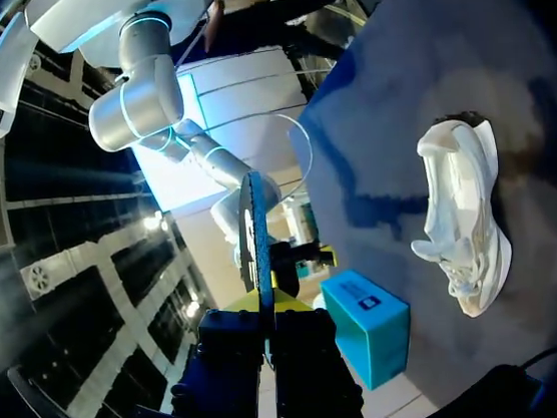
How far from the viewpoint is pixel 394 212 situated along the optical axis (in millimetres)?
442

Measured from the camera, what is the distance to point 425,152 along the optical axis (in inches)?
7.47

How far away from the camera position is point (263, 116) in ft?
6.80

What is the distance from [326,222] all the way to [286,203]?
1109mm

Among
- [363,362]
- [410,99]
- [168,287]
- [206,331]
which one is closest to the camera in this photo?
[206,331]

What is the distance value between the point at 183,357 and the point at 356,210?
19.464 feet

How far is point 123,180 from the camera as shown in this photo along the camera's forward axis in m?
4.05

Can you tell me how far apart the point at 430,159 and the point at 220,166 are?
1.688ft

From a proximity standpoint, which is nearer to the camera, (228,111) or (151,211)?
(228,111)

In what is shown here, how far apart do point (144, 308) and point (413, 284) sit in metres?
5.00

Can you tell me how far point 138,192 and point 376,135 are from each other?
18.323ft

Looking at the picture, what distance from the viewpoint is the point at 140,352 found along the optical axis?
2.82 meters

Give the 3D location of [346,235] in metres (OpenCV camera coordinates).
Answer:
(0.251, 0.097, 0.756)

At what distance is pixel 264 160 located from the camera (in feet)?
7.16

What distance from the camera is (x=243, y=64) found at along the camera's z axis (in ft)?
6.38

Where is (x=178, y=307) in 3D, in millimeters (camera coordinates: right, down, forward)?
(-2725, 2732, 4943)

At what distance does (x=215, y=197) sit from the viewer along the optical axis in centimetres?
223.8

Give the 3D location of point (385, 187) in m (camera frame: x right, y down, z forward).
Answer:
(0.251, -0.049, 0.452)

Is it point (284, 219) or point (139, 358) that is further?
point (139, 358)

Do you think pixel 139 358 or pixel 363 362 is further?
pixel 139 358

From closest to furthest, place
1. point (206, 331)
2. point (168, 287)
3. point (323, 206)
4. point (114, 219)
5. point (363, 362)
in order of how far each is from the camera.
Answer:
point (206, 331)
point (363, 362)
point (323, 206)
point (114, 219)
point (168, 287)

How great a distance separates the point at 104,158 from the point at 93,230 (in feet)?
5.68

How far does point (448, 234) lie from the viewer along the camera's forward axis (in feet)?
0.72
